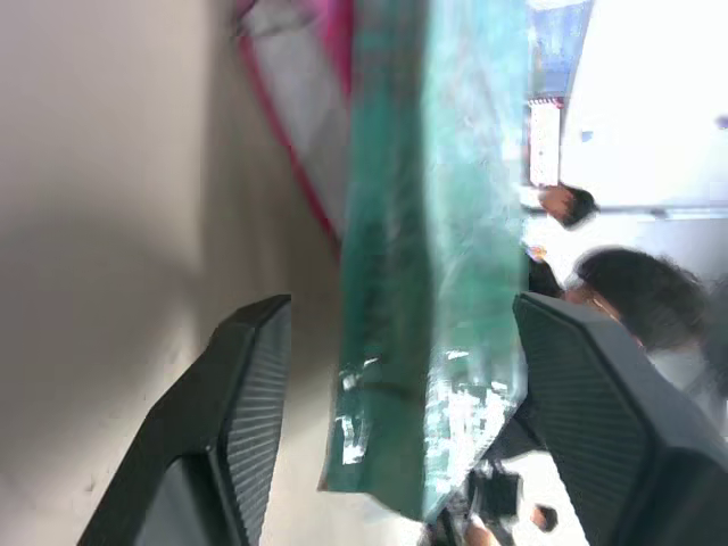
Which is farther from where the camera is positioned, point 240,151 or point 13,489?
point 240,151

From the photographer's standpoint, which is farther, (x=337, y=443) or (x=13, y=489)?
(x=337, y=443)

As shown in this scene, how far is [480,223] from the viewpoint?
0.422 ft

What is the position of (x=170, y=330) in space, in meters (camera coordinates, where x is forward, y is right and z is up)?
(0.095, -0.042, -0.012)

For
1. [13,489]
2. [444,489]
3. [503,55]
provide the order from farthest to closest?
1. [503,55]
2. [444,489]
3. [13,489]

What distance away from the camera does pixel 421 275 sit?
0.335 ft

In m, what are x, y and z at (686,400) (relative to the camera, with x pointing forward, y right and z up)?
(0.064, 0.047, -0.018)

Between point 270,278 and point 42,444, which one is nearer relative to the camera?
point 42,444

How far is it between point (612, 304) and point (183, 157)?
3.045 feet

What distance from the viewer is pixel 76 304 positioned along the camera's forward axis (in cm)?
7.7

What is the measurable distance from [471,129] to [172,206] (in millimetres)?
82

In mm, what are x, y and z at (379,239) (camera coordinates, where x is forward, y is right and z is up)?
(105, 3, 9)

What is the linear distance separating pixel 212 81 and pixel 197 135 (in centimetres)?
1.4

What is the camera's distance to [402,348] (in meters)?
0.10

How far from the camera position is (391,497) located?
0.329 ft

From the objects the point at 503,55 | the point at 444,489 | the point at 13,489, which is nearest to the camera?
the point at 13,489

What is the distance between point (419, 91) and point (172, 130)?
55 mm

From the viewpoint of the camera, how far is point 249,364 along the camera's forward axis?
0.232 feet

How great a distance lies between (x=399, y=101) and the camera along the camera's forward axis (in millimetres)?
103

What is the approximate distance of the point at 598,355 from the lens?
0.227 ft

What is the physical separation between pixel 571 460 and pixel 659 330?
0.94m

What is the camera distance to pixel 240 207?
114mm

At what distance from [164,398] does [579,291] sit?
0.95 metres
